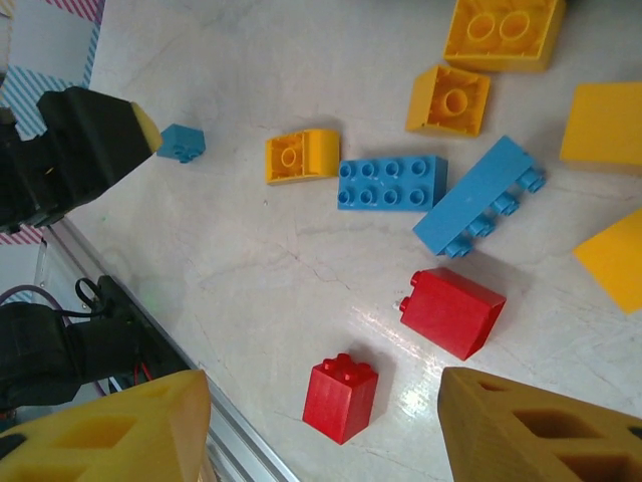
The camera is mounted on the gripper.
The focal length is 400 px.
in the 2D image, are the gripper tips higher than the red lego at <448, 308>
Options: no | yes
no
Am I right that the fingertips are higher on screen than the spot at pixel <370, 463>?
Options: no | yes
yes
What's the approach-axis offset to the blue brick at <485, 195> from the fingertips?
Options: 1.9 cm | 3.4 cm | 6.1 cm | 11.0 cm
11.0 cm
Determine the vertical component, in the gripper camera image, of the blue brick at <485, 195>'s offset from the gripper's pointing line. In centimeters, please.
Up 1.0 cm
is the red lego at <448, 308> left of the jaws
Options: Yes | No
No
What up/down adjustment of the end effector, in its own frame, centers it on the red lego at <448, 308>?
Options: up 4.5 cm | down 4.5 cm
down 4.5 cm
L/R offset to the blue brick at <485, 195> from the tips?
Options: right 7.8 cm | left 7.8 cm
right 7.8 cm
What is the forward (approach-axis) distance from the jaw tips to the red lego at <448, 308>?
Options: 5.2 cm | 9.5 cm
9.5 cm
